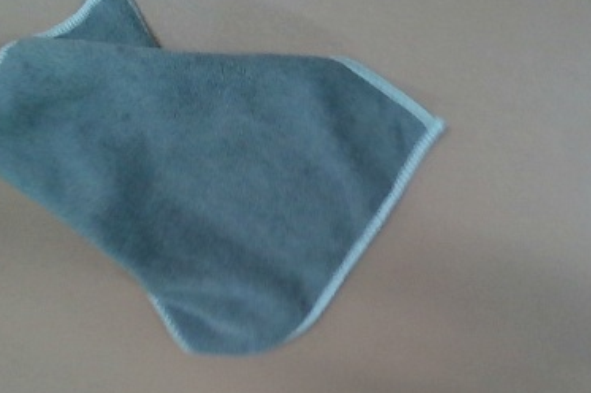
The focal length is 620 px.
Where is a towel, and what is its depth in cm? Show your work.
Pixel: (238, 179)
Edge pixels: (23, 38), (355, 262)
Apparent size = √((355 - 23)² + (262 - 38)²) = 400 px
Real size ≈ 23.6 cm
Distance = focal length × real size / apparent size = 620 × 23.6 / 400 = 36.6 cm
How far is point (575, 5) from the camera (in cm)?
34.4
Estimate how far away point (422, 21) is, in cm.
34.9
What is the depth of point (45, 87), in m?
0.361
